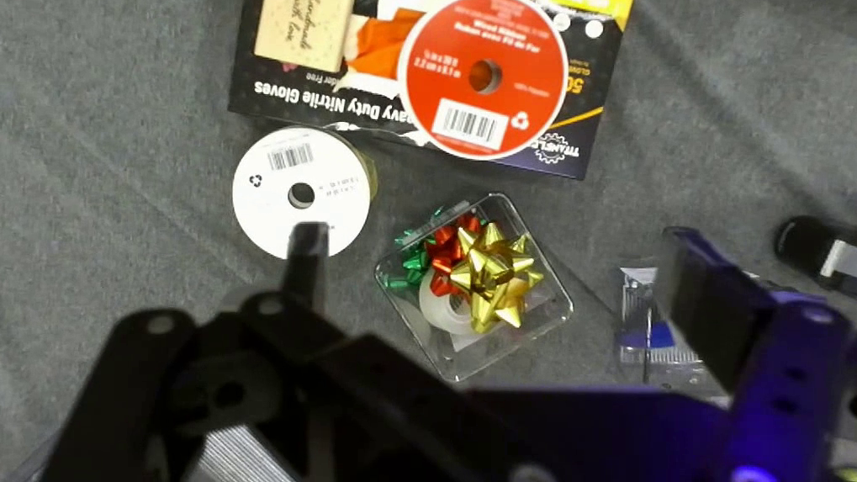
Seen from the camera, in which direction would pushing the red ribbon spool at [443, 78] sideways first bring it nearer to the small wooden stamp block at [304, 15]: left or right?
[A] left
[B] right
[A] left
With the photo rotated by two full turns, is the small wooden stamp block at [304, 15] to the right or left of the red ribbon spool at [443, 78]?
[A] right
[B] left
[B] left
